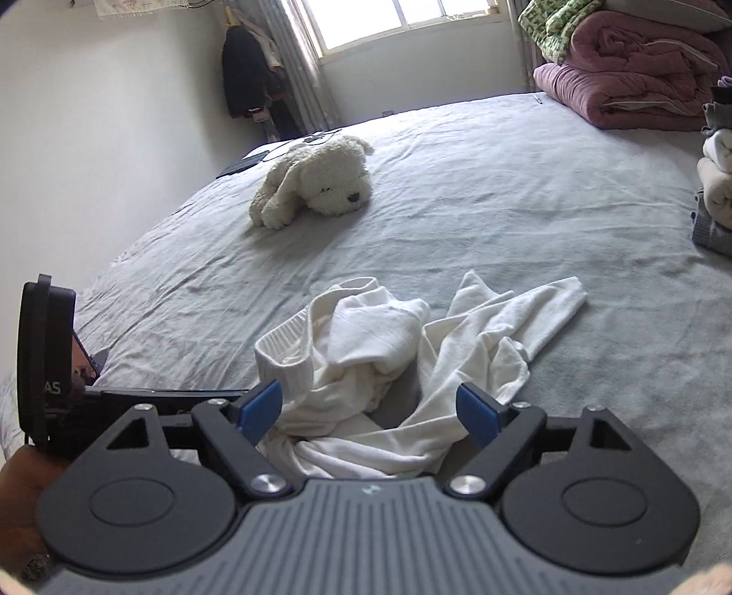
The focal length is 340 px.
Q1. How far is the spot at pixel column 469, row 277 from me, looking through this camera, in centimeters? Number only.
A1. 29.7

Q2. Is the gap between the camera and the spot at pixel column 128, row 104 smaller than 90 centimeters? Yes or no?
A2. no

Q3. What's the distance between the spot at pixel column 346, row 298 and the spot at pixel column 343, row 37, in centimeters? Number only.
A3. 270.8

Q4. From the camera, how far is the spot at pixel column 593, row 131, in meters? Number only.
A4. 0.549

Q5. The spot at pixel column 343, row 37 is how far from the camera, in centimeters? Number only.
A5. 201.9

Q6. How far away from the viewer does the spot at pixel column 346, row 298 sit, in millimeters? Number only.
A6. 253

